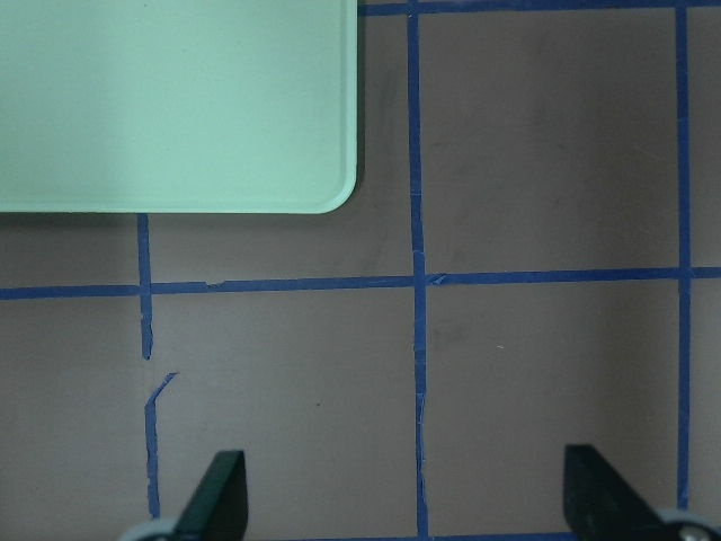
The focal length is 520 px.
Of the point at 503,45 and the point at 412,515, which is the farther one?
the point at 412,515

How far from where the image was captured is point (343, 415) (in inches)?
18.92

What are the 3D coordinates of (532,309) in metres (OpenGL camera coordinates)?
(0.154, -0.034, -0.475)

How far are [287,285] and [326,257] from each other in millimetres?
43

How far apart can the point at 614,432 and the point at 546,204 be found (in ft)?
0.722

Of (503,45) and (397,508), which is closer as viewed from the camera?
(503,45)

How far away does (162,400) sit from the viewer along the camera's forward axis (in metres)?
0.478

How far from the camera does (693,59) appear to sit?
45.9 centimetres

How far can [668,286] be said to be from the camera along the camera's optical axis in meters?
0.474

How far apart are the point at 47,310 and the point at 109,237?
0.289 feet

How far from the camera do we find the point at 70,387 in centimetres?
47.6

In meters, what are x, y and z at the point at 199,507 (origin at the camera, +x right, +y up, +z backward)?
(-0.036, -0.052, -0.116)

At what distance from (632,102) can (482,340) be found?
25.0 centimetres

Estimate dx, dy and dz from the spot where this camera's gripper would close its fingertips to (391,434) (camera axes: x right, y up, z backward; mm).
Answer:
(15, -92, -322)

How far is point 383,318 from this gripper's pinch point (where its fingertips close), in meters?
0.314

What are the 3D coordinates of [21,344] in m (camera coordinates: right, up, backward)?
(-0.308, -0.065, -0.473)

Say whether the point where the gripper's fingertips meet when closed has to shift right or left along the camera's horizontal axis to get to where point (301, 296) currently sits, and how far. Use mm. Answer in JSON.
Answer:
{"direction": "left", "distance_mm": 67}

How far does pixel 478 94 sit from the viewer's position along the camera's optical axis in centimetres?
46.1

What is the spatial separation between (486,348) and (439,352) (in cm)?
4.2

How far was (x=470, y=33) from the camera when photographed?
1.499 feet

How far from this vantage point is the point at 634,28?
457mm

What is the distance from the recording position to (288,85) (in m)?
0.458

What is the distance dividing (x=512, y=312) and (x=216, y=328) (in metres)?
0.268

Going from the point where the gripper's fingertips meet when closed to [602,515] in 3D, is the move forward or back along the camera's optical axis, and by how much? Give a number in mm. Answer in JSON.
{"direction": "back", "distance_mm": 38}
